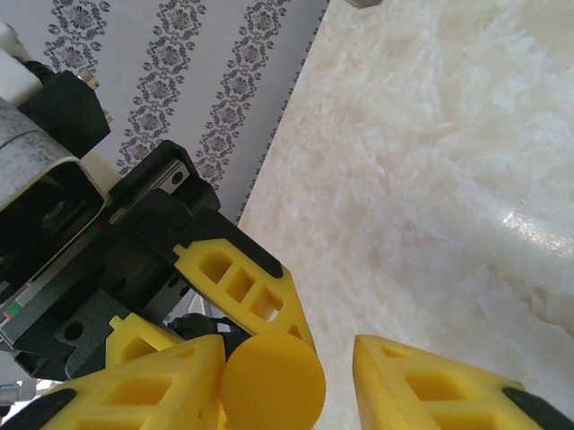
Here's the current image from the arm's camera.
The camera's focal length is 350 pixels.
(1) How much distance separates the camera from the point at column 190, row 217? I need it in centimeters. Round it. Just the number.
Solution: 13
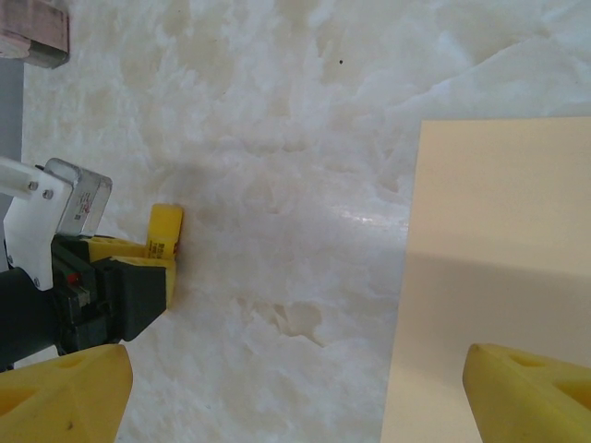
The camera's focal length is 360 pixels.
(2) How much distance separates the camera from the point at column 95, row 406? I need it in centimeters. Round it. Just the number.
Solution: 8
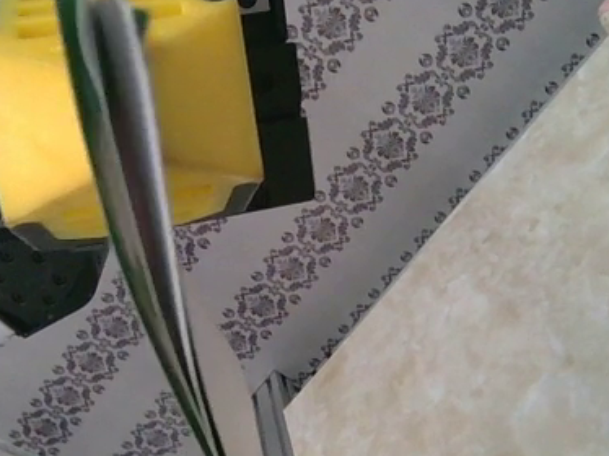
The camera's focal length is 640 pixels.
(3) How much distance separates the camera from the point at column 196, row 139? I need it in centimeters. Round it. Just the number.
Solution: 11
